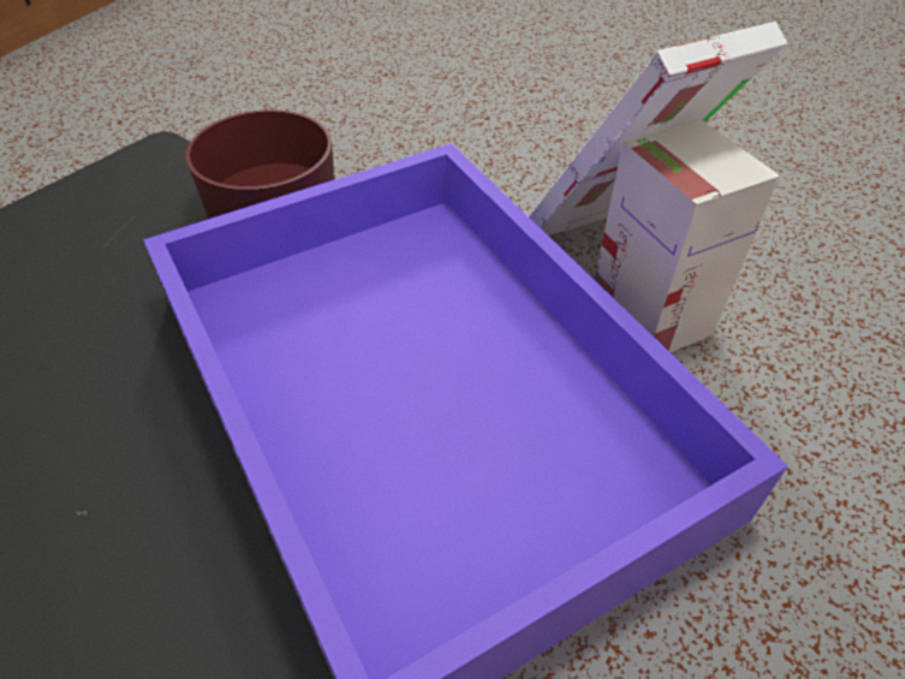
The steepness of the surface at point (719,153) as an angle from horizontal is 0 degrees.
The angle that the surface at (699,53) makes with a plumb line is 60 degrees.
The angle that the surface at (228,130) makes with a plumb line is 3 degrees.
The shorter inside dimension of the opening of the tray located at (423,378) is 15.1 centimeters.
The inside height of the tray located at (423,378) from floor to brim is 3.2 centimeters.
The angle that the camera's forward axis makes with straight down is 42 degrees.
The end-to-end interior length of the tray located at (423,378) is 22.3 centimeters.
